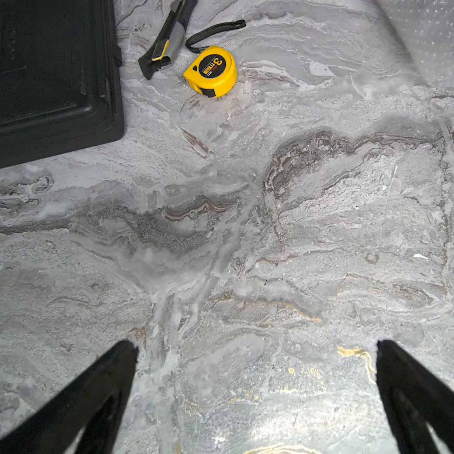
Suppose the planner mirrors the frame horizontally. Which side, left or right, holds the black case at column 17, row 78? right
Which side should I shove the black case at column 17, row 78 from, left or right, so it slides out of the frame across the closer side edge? right
